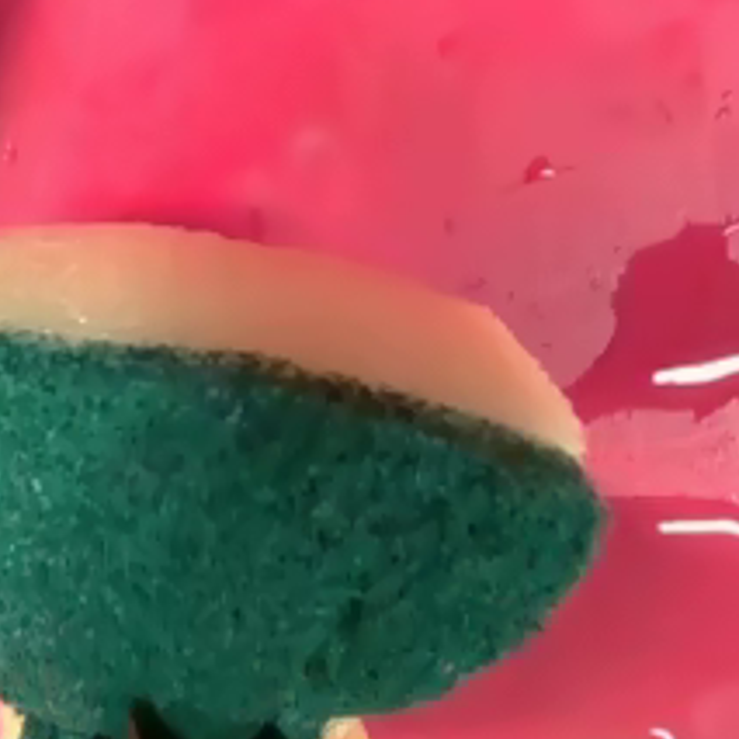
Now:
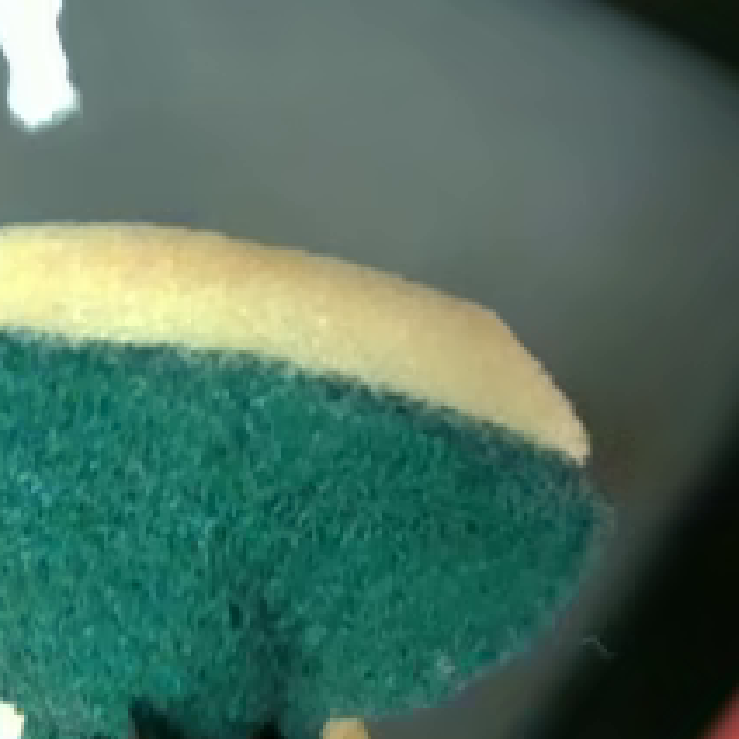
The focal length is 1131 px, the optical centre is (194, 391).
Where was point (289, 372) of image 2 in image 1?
moved
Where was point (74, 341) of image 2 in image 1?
moved
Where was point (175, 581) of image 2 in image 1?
moved
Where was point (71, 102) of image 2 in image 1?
out of view
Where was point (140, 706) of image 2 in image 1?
moved
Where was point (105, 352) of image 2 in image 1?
moved
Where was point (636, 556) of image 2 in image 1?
out of view
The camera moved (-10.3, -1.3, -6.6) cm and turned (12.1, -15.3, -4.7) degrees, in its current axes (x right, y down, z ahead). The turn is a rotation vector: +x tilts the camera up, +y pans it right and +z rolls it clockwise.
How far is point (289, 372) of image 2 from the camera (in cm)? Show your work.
Same point in image 1: it moved, so can't triangulate
Depth by eye: about 8.0 cm
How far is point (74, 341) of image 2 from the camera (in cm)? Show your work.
Same point in image 1: it moved, so can't triangulate
Depth by eye: about 8.0 cm
